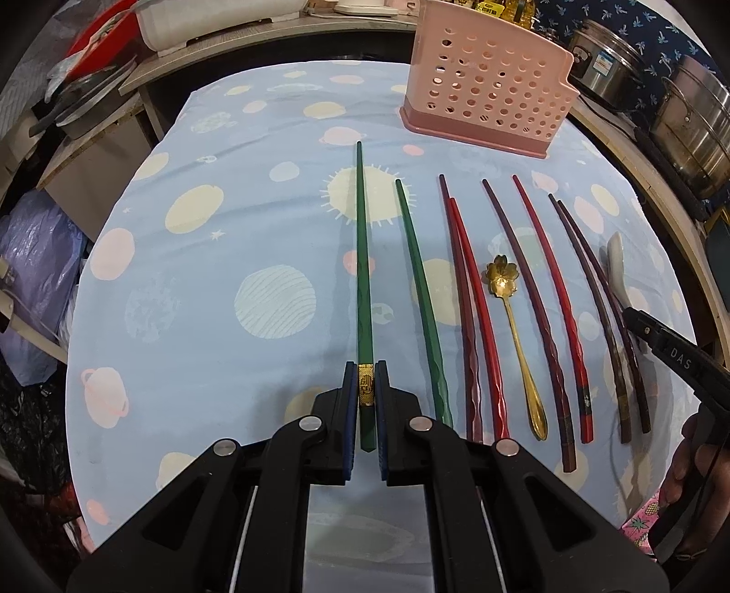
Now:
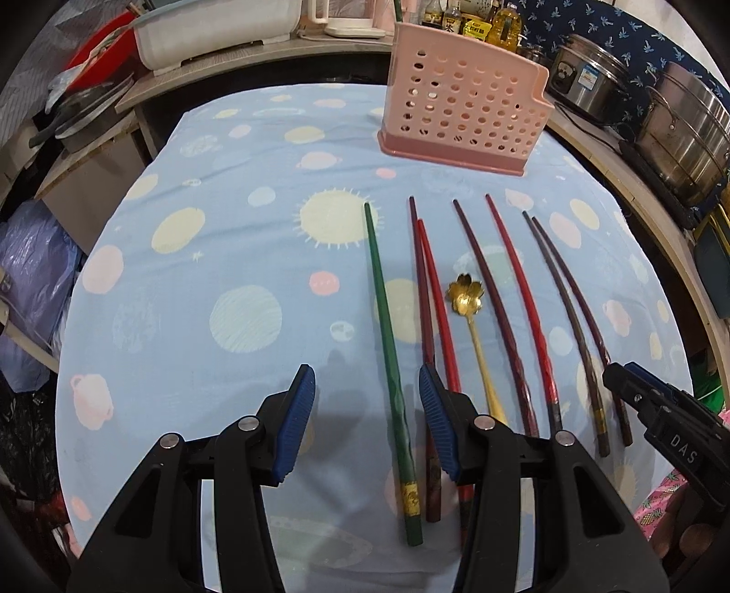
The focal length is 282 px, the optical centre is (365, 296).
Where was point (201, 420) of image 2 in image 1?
[228, 413]
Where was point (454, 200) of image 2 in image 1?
[483, 179]
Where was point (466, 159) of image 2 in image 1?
[491, 139]
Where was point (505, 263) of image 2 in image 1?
[536, 246]
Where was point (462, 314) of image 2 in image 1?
[499, 297]
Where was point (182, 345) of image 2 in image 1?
[205, 333]
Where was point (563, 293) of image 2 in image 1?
[589, 277]
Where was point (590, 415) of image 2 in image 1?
[614, 401]
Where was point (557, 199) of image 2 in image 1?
[579, 183]
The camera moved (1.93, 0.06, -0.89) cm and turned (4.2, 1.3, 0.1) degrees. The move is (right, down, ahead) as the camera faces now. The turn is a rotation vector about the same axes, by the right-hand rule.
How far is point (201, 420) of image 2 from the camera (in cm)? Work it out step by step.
Same point in image 1: (228, 413)
Lens distortion: too large to triangulate
Depth by eye ~ 13.1 cm
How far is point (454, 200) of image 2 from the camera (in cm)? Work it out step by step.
Same point in image 1: (483, 179)
Lens distortion: too large to triangulate
Depth by eye ~ 24.0 cm
